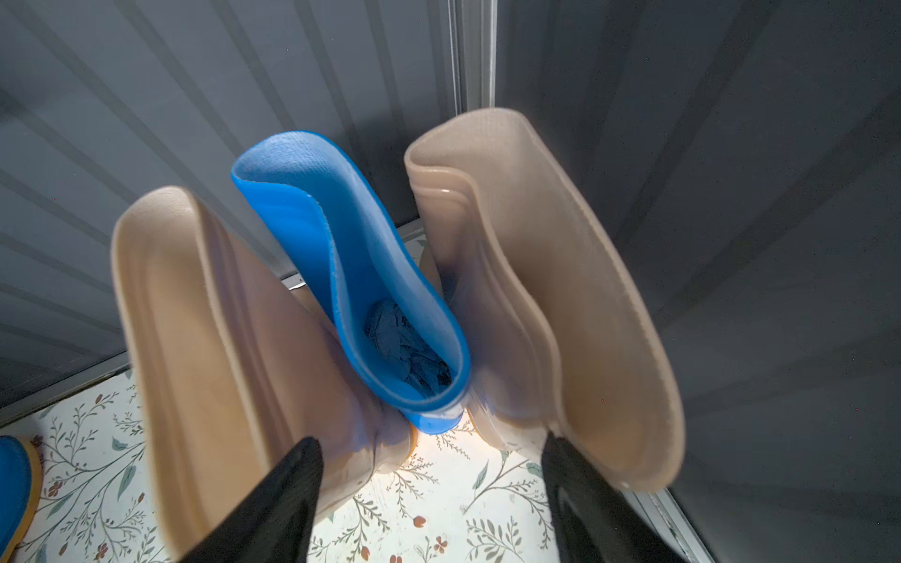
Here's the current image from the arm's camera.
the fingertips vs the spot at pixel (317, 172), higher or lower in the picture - Lower.
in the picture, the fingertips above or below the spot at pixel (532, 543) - Above.
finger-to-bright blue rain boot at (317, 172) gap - 14.3 centimeters.
